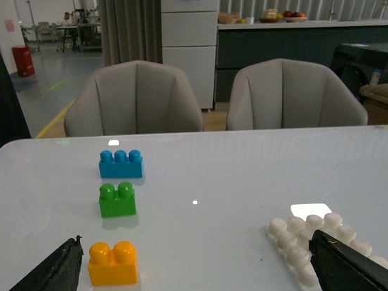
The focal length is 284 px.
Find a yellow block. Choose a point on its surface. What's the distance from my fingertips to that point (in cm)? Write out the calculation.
Where the fingertips would meet: pixel (187, 233), depth ≈ 10.2 cm
Yellow block: pixel (111, 262), depth ≈ 36.8 cm
Ahead = object depth − fingertip depth = 36.8 − 10.2 = 26.6 cm
Right of the fingertips ≈ -7.5 cm
Down from the fingertips ≈ 9.5 cm
Distance = √(ahead² + right² + down²) = √(26.6² + (-7.5)² + 9.5²) = 29.2 cm
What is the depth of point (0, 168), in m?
0.718
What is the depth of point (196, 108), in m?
0.968
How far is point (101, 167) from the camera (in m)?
0.621
